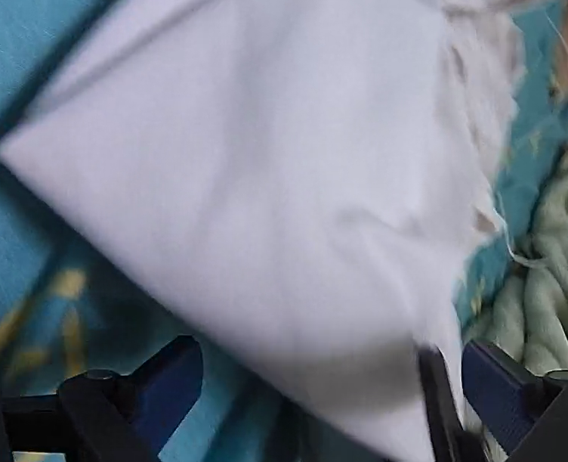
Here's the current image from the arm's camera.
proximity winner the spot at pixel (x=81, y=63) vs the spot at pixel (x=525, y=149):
the spot at pixel (x=81, y=63)
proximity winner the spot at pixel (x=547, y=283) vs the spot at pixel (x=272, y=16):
the spot at pixel (x=272, y=16)
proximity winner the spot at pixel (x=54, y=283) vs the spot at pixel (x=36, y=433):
the spot at pixel (x=36, y=433)
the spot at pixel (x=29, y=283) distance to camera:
15.0 cm
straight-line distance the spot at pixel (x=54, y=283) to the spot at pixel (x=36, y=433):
7.1 cm
